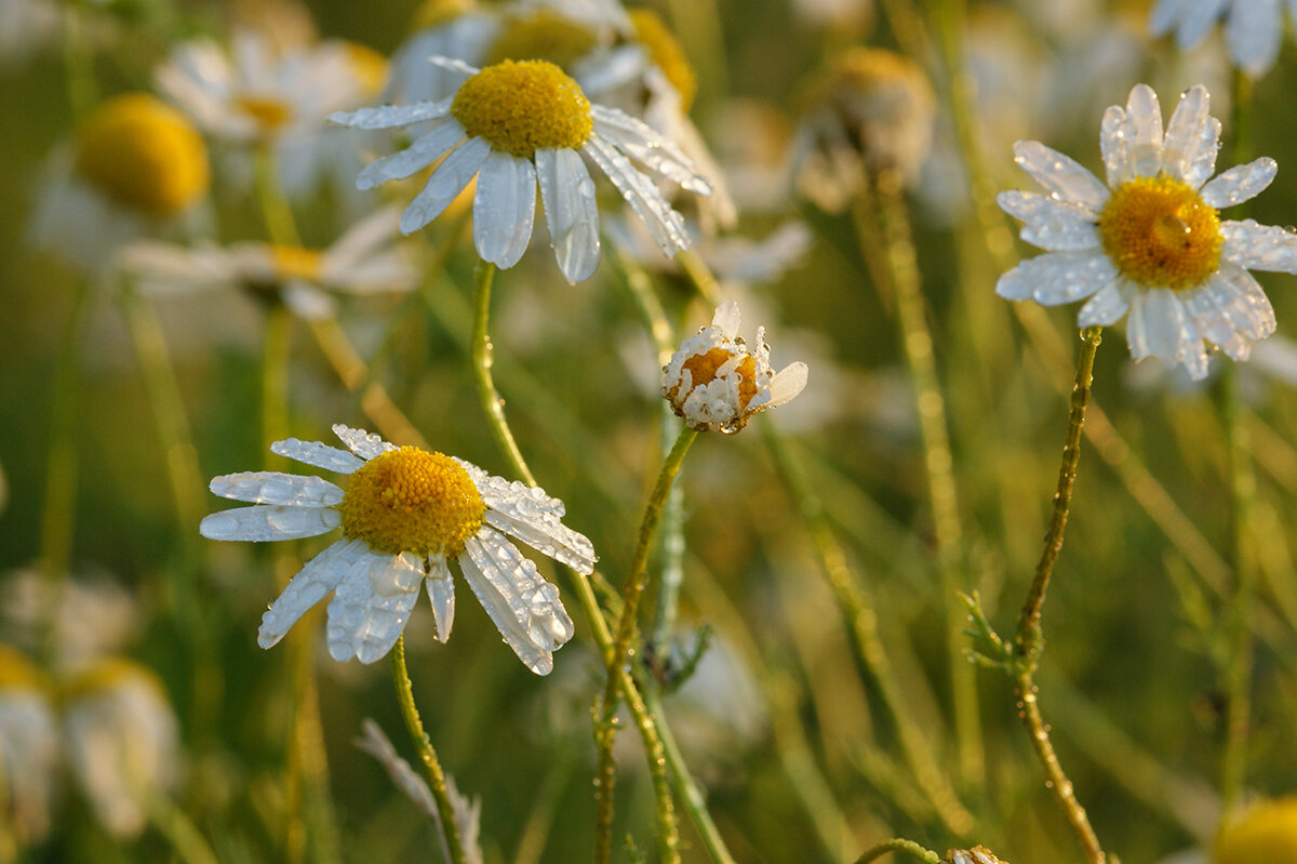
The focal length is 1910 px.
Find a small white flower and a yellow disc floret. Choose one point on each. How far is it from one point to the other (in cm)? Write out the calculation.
Small white flower: at (406, 546), depth ≈ 10.7 cm
Yellow disc floret: at (413, 504), depth ≈ 10.6 cm
Offset across the image ≈ 0.2 cm
Depth offset = 10.7 - 10.6 = 0.1 cm
Total distance = √(offset across the image² + depth offset²) = √(0.2² + 0.1²) = 0.2 cm
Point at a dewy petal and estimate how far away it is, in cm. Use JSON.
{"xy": [517, 598], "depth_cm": 10.8}
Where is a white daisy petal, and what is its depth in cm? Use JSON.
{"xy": [268, 523], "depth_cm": 10.9}
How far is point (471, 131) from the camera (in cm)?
12.0
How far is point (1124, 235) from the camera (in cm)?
11.2
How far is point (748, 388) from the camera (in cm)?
10.4
